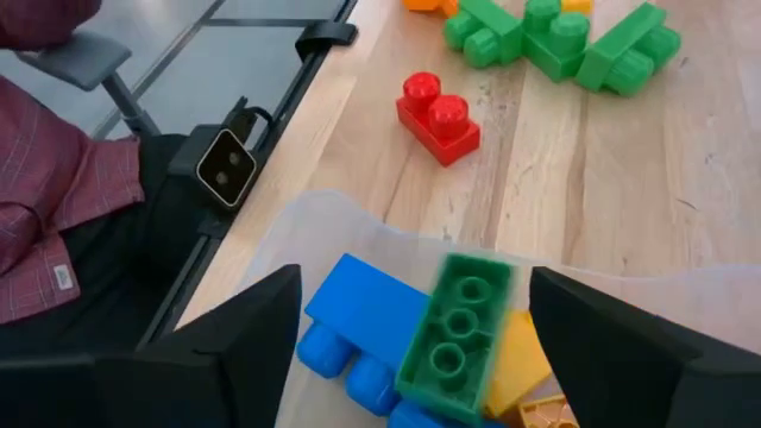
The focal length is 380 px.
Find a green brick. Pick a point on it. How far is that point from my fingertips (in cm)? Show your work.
Where the fingertips would meet: pixel (419, 281), depth ≈ 10.9 cm
Green brick: pixel (445, 372), depth ≈ 14.8 cm
Forward = object depth - fingertip depth = 14.8 - 10.9 = 3.9 cm
Right of the fingertips ≈ 1.4 cm
Down from the fingertips ≈ 4.2 cm
Total distance = sqrt(forward^2 + right^2 + down^2) = sqrt(3.9^2 + 1.4^2 + 4.2^2) = 5.9 cm
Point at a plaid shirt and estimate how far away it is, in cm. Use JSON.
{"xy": [69, 176], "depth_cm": 54.4}
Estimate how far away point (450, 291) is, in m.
0.164
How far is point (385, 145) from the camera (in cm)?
29.2
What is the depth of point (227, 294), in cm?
25.1
